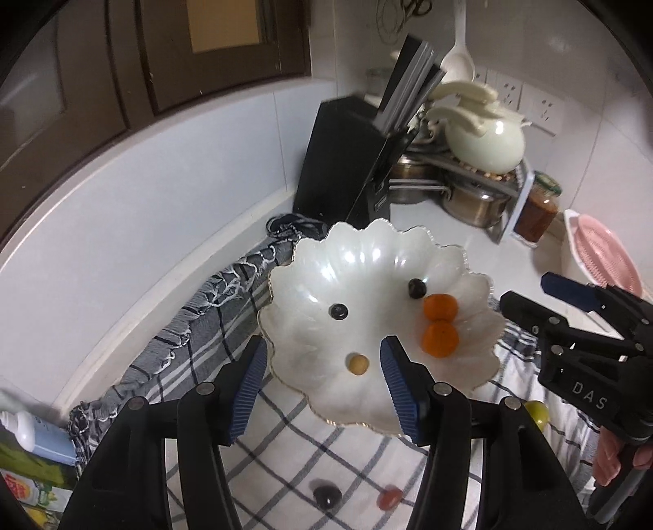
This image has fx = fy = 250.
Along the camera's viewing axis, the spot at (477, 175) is 0.35 m out.
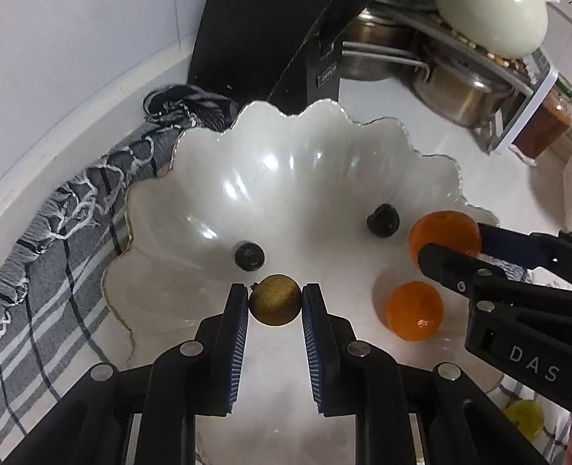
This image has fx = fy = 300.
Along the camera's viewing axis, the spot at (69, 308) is 0.20 m out.
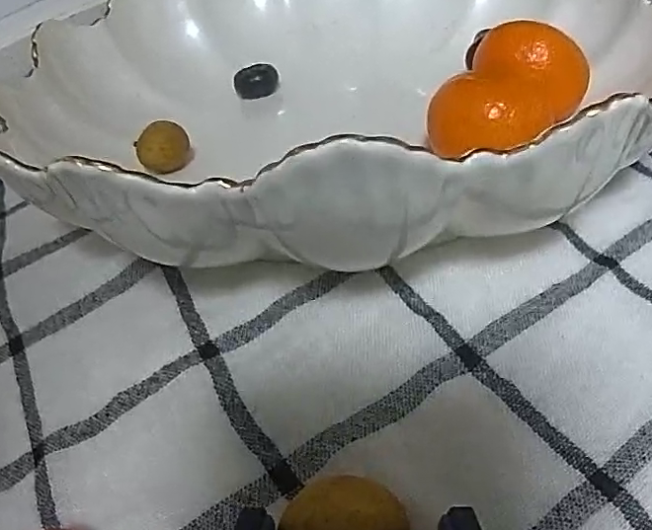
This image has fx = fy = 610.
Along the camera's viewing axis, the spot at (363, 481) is 0.12 m out.
